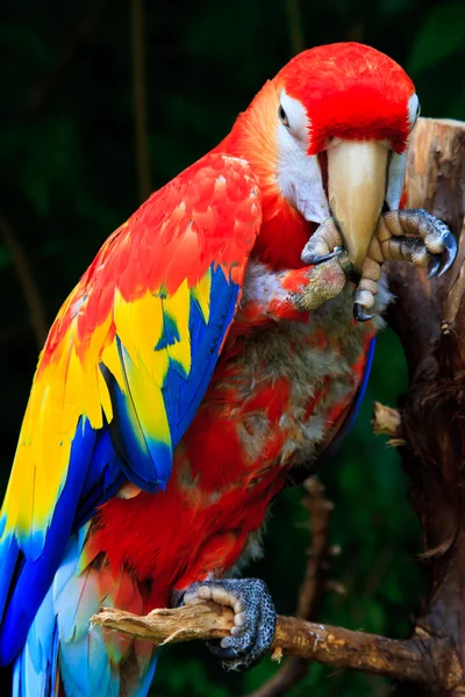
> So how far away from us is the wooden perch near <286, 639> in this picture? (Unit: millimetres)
Close to 812 millimetres.
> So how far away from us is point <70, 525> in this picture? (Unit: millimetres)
Close to 802 millimetres.
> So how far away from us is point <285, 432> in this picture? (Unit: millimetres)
Close to 813 millimetres.
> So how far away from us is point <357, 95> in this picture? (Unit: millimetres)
Close to 718 millimetres.
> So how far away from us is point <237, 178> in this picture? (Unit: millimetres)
Close to 761 millimetres.
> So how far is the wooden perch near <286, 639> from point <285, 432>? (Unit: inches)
Best guess: 4.4 inches.
